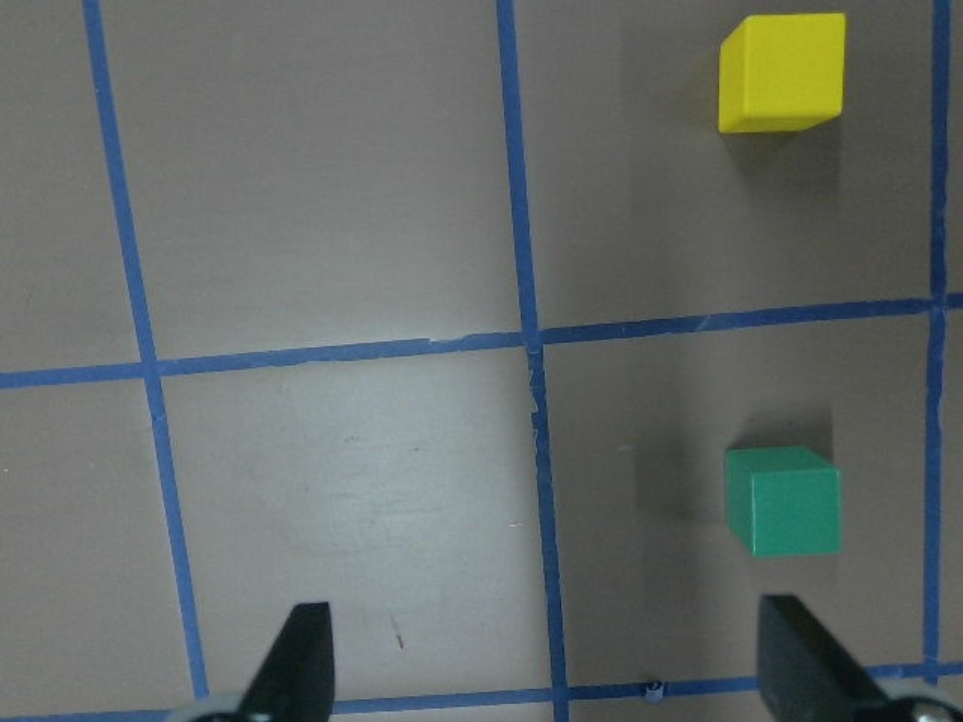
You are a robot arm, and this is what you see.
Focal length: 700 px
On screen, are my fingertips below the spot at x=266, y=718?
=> No.
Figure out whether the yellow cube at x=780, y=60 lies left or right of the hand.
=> Right.
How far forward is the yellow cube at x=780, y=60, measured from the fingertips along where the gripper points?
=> About 21.5 cm.
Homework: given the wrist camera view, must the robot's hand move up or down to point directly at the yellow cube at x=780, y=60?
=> Up.
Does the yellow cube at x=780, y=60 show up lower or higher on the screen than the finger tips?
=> Higher.
